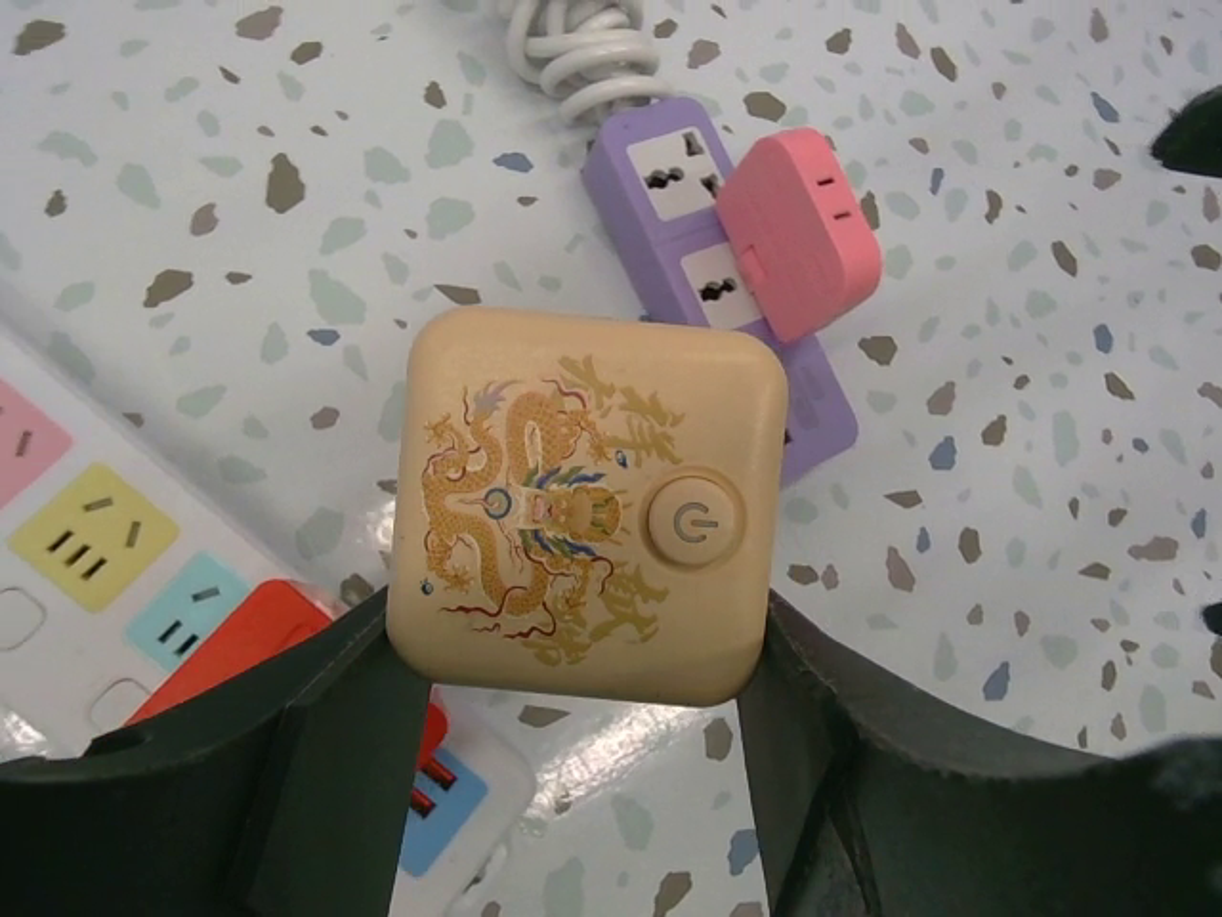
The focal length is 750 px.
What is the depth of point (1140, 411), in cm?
37.4
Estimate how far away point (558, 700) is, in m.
0.277
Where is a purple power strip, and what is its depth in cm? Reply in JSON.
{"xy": [659, 172], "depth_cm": 29.3}
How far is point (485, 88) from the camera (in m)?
0.317
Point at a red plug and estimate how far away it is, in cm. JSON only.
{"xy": [231, 640], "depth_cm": 17.4}
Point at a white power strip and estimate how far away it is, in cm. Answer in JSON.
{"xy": [96, 554], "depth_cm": 22.2}
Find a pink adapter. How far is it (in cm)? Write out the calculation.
Pixel: (800, 230)
Endpoints: (754, 145), (837, 317)
Size in the image = sqrt((837 - 754)^2 + (317 - 145)^2) = 191 px
Actual size ≈ 6.6 cm
Depth = focal length * actual size / size in the image = 750 * 6.6 / 191 = 25.9 cm
